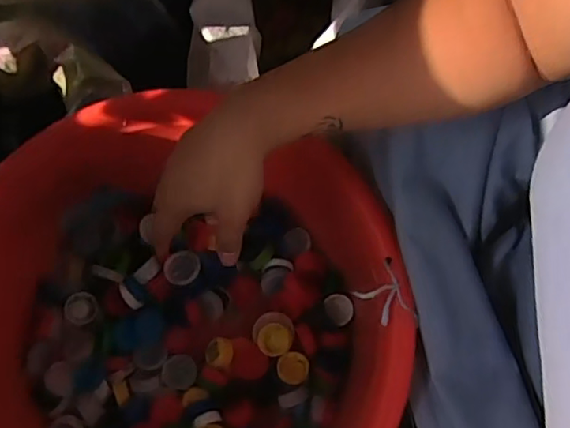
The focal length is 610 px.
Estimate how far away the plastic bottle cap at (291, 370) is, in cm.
58.3
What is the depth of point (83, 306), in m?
0.592
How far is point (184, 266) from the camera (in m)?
0.585
